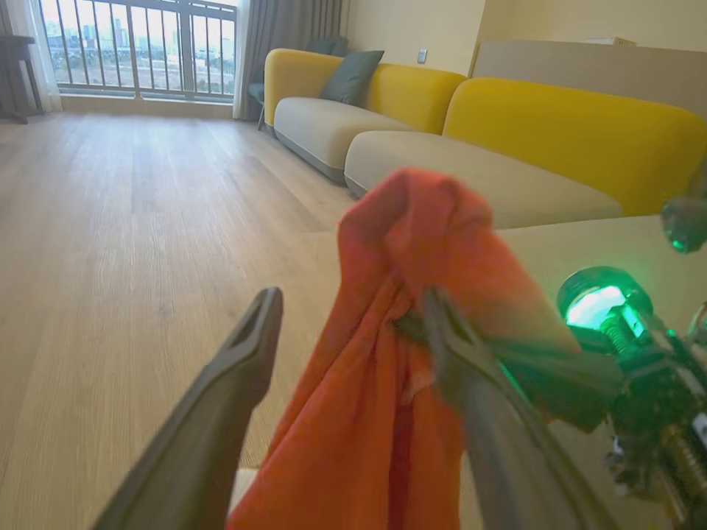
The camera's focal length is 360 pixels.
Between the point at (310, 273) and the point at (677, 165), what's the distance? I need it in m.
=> I'd say 1.506 metres.
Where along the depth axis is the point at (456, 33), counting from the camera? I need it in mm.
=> About 2479 millimetres.
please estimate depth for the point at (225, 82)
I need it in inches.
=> About 155.3 inches.
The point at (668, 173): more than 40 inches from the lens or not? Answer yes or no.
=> Yes.
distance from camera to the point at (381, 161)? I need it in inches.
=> That's 64.6 inches.
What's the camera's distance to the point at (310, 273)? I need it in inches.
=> I'd say 48.8 inches.
